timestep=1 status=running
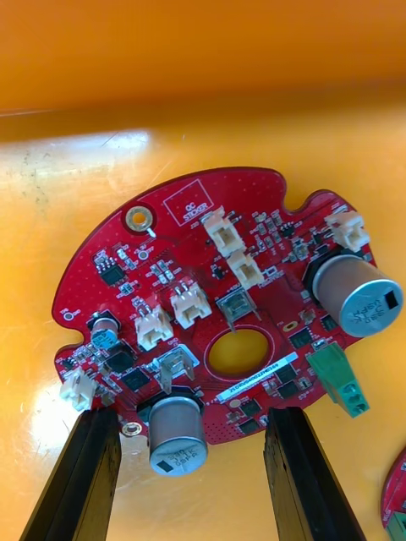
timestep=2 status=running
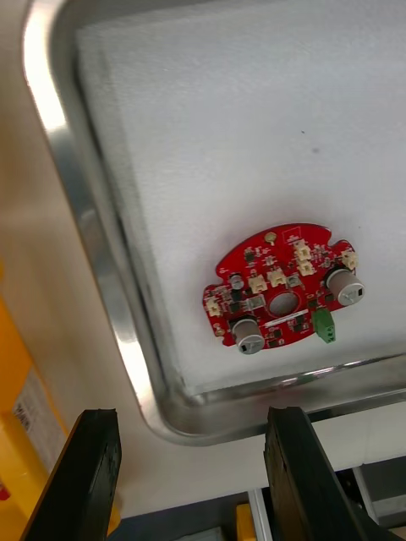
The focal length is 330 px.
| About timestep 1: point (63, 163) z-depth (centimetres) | 8.4 |
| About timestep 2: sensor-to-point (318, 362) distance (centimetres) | 23.4 |
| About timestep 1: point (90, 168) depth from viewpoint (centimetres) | 8.4 |
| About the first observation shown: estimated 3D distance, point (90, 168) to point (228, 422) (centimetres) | 9.0 |
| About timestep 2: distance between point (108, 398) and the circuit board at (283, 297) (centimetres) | 14.0 |
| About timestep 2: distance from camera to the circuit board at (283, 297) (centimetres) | 19.7 |
